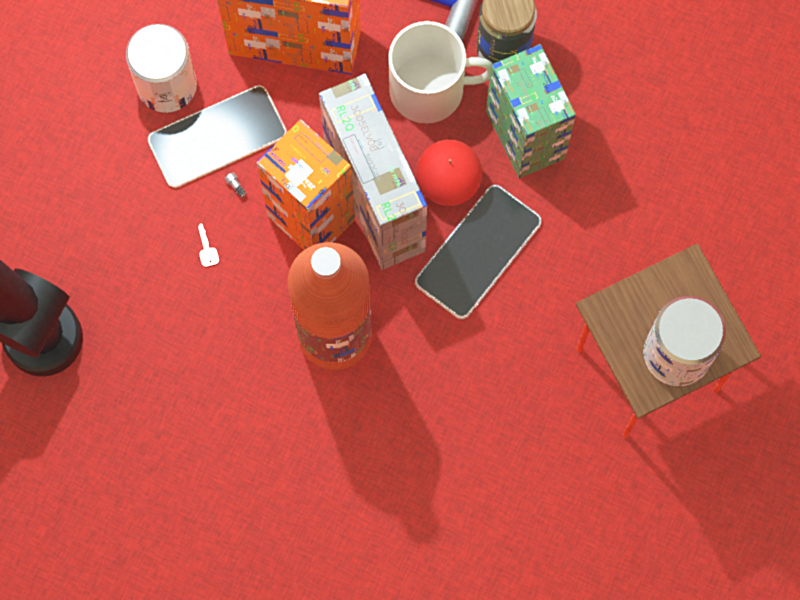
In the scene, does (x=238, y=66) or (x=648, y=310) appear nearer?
(x=648, y=310)

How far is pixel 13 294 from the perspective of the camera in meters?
2.236

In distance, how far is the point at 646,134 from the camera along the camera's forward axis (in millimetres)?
2500

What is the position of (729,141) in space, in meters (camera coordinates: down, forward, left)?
(-0.193, 2.498, -0.402)

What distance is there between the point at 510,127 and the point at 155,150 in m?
0.435

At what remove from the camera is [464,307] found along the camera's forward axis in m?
2.435

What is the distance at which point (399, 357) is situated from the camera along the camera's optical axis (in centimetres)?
242.8

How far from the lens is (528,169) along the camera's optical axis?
2466 millimetres

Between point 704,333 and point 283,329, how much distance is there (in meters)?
0.552

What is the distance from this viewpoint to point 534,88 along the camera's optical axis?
2.350m

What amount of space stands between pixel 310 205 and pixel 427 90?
1.051 feet

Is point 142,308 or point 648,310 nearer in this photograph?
point 648,310

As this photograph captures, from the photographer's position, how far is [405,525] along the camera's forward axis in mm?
2376

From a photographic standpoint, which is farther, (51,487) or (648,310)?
(51,487)

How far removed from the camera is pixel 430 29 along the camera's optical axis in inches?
96.18

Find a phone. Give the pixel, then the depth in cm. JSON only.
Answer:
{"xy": [478, 251], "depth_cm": 245.3}

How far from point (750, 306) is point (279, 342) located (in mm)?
563

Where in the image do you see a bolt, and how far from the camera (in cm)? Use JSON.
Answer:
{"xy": [235, 184], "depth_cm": 247.0}

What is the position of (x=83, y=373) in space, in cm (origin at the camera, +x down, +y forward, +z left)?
(8.7, 242.3, 37.4)
